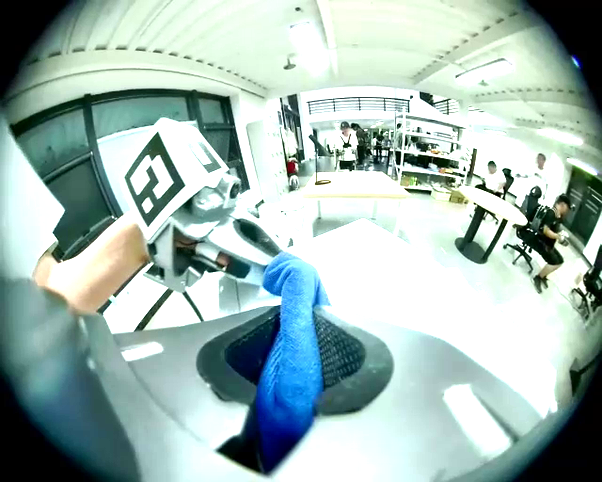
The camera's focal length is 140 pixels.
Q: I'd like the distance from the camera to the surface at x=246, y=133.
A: ~8.0 ft
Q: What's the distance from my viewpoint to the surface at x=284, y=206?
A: ~9.8 ft
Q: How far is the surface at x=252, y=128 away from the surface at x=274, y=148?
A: ~2.0 ft
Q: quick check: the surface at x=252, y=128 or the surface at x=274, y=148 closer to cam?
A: The surface at x=252, y=128
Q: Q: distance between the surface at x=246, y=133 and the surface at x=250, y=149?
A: ~1.1 ft
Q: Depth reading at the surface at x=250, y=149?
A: ~8.6 ft
